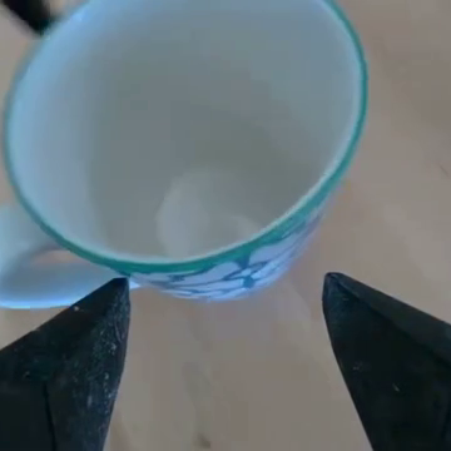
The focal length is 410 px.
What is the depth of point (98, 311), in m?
0.080
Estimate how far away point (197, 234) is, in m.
0.165
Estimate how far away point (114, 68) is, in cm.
12.0
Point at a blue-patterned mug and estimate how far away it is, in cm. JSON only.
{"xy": [186, 107], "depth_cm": 13.8}
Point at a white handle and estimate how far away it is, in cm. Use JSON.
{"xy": [28, 281], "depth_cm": 10.9}
